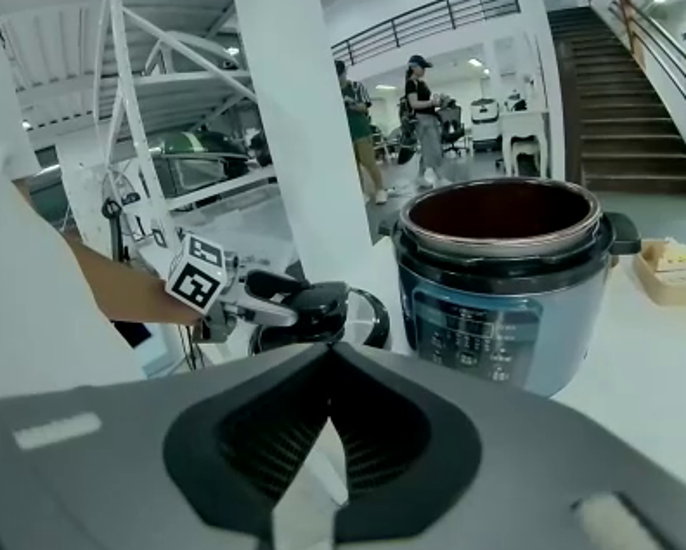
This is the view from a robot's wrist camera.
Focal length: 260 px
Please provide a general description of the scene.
An open electric cooking pot stands on a white surface, with a gripper in the foreground and a person's arm reaching in from the left beside a dark lid. Behind them is a spacious indoor area with a white pillar, a staircase and people in the background.
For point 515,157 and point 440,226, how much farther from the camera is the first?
about 188.4 cm
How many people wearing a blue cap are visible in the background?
One person wearing a blue cap is visible in the background.
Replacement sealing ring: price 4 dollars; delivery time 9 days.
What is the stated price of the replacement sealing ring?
4 dollars
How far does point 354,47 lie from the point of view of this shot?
about 513.1 cm
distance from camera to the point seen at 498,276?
about 19.2 cm
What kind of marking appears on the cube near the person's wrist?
The cube bears black-and-white square patterns resembling printed fiducial markers.
